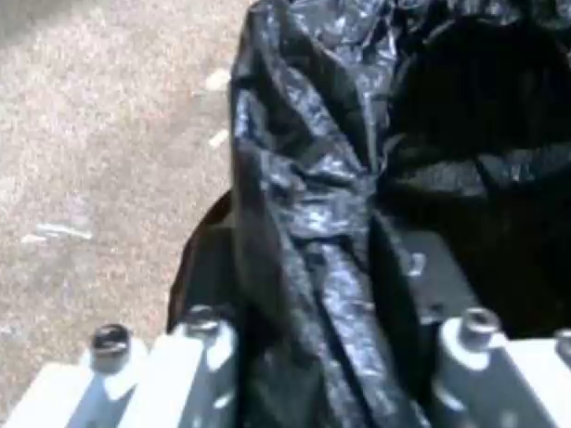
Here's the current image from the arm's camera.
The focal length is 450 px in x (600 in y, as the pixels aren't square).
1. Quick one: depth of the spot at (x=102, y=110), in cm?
Approximately 43.9cm.
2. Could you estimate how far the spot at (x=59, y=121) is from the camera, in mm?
Roughly 418mm.
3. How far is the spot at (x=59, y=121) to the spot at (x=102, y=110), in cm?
4.0cm
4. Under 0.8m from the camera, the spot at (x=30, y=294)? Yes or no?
Yes
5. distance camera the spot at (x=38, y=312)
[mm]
About 343mm from the camera.
